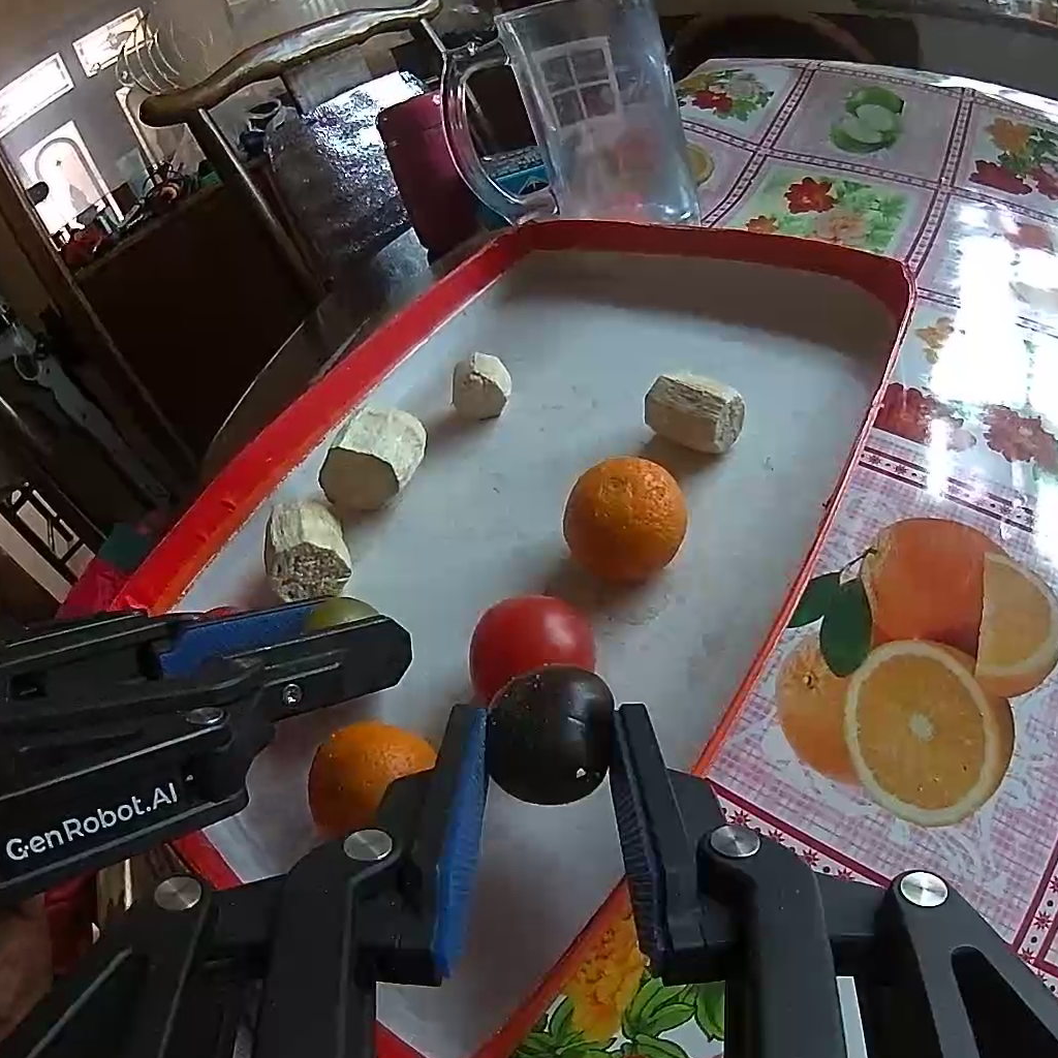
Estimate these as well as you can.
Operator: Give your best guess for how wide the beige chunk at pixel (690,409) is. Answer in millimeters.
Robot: 32
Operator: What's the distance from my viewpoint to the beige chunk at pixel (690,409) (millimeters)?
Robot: 191
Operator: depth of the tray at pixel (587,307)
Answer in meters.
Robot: 0.282
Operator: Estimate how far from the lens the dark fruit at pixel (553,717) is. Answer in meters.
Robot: 0.112
